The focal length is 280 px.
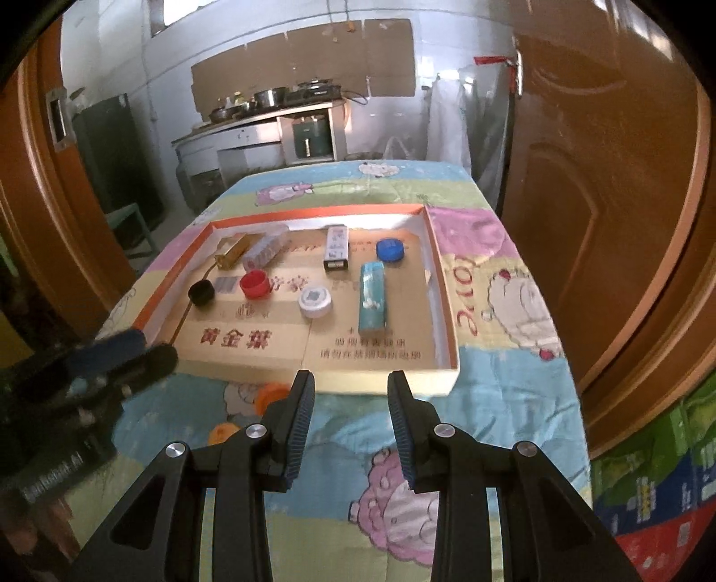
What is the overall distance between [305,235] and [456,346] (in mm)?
245

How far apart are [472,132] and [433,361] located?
1.62m

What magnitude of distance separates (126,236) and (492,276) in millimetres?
2820

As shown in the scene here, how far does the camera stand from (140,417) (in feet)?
0.59

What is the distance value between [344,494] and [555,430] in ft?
0.51

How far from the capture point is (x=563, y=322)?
0.52 meters

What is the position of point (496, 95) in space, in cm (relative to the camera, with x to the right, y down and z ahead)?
(74.8, -109.7, 97.6)

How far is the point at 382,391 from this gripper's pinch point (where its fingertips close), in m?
0.06

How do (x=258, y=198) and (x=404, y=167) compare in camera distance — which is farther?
(x=404, y=167)

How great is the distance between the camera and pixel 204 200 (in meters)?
1.85

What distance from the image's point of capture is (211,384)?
0.664 feet

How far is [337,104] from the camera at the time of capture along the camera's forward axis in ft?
4.34

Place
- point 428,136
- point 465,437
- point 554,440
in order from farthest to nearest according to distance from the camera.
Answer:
point 428,136, point 554,440, point 465,437

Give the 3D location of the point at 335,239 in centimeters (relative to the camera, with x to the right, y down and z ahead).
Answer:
(-2.0, -7.5, 30.4)

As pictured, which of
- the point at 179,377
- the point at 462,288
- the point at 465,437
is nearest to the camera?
the point at 465,437

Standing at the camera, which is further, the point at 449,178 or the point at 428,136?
the point at 428,136

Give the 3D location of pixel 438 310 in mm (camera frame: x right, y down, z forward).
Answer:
(71, 3, 222)

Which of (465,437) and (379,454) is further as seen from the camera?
(379,454)

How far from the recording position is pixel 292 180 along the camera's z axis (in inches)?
20.73

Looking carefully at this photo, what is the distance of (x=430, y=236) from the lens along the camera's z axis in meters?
0.28

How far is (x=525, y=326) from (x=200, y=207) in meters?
2.34

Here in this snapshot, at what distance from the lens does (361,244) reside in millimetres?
315

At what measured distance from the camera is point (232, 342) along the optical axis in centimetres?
23.0

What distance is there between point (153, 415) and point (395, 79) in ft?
7.13

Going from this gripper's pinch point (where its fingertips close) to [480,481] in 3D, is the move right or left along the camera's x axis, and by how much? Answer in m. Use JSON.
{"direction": "right", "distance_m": 0.031}

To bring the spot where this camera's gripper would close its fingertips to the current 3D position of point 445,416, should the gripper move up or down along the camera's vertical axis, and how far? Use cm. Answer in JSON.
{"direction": "down", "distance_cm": 3.8}

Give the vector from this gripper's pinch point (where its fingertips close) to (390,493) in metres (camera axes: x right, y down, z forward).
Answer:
(0.021, 0.076, 0.009)
